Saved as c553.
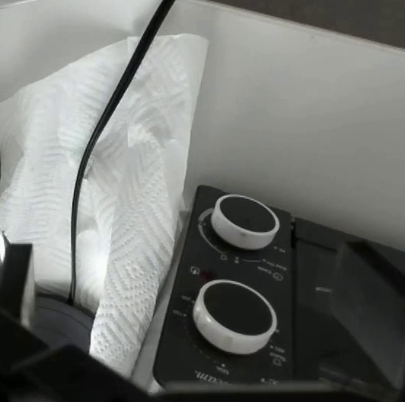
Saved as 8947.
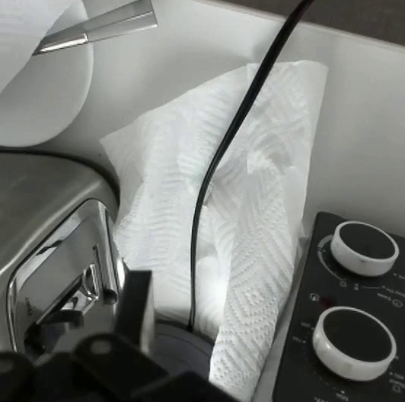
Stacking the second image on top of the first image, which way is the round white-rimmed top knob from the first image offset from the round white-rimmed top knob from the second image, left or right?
Left.
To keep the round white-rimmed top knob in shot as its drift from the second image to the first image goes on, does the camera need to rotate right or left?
Left.
